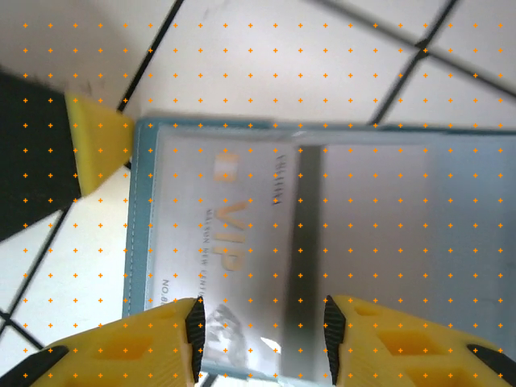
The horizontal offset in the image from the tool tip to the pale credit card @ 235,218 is 0.5 in left.
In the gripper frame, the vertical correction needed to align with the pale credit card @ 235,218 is 0.2 in up.
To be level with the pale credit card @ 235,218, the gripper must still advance 1.8 in.
